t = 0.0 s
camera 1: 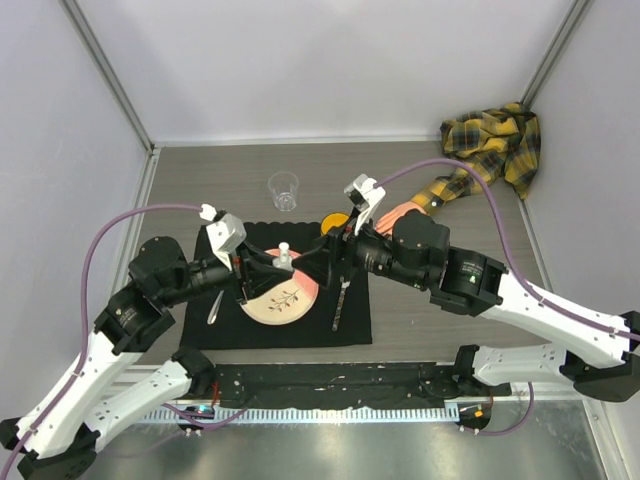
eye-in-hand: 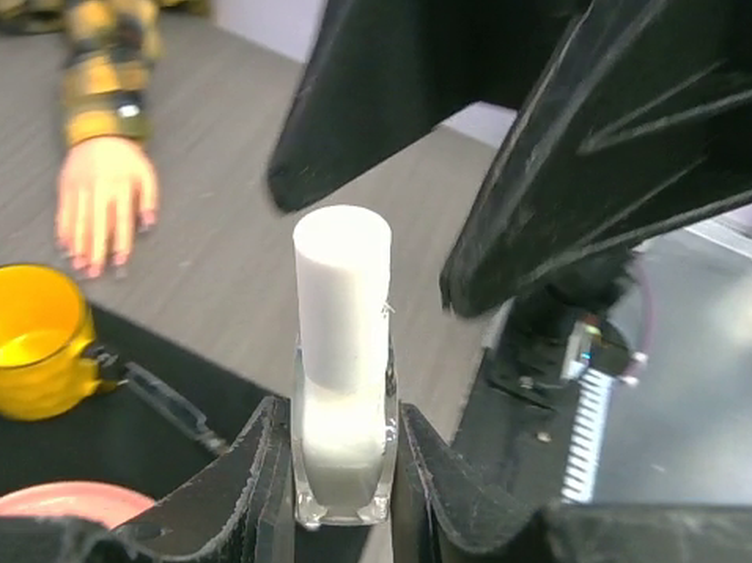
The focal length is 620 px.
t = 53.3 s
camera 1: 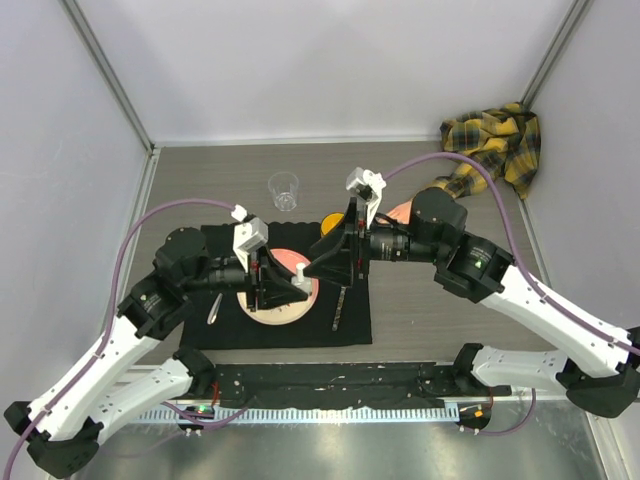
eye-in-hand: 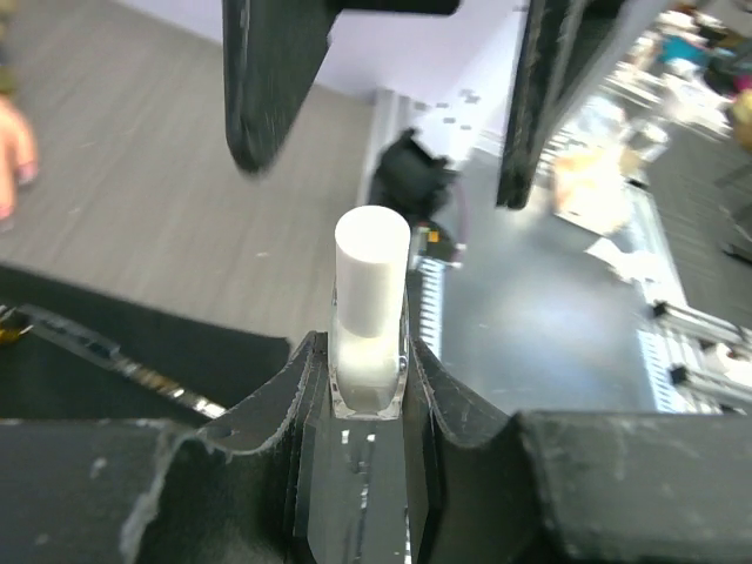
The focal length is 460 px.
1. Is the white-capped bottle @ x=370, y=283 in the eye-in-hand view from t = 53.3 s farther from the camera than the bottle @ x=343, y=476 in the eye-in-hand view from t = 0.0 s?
no
